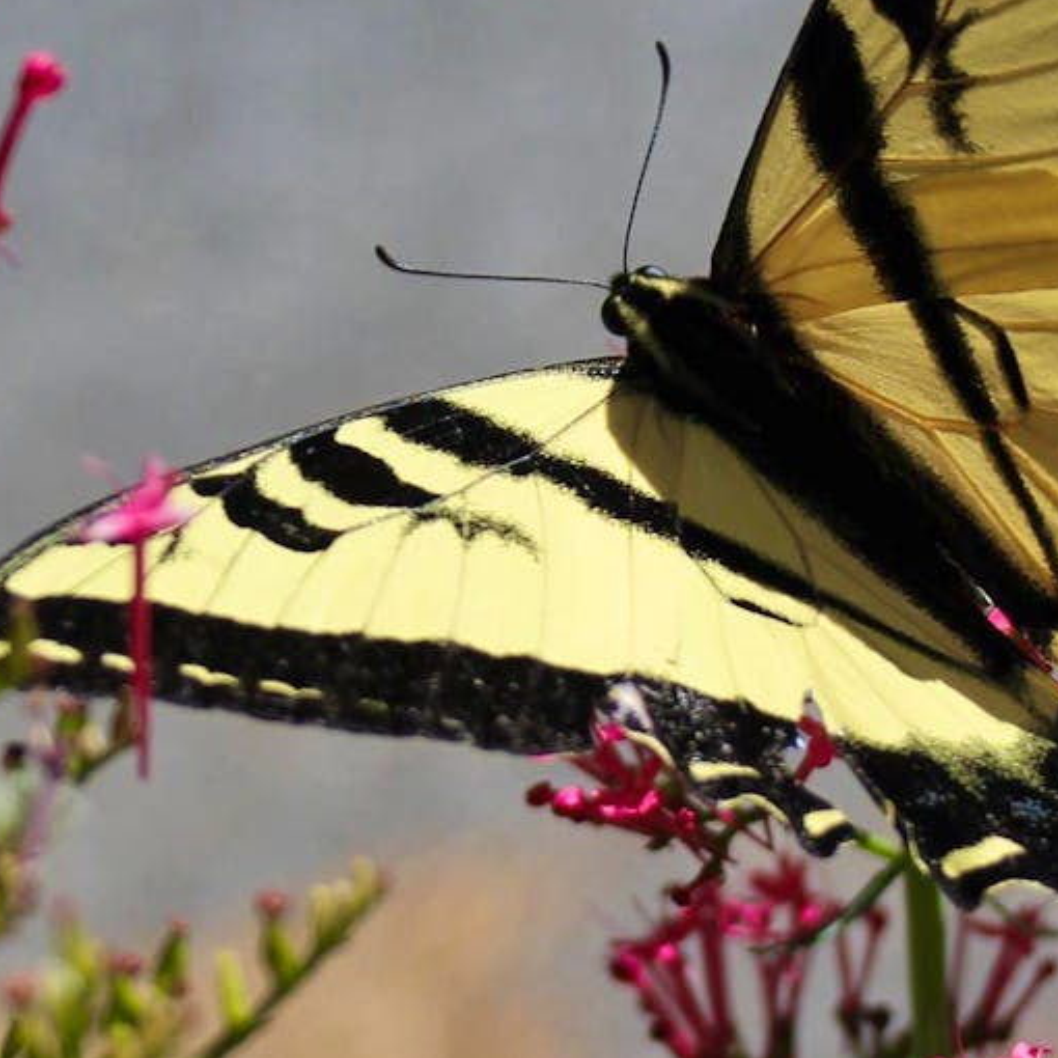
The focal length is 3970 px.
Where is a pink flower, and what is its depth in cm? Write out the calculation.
Position in the image: (135, 532)
Edges: (140, 776), (148, 455)
Apparent span = √((148 − 140)² + (776 − 455)²) = 321 px
Physical span ≈ 1.5 cm
Distance from the camera = focal length × physical span ÷ apparent span = 3970 × 1.5 ÷ 321 = 18.6 cm
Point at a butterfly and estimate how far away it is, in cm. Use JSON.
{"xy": [857, 388], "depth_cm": 24.6}
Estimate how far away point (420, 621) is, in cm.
21.4
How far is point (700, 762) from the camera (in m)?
0.21
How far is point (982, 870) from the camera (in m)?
0.21
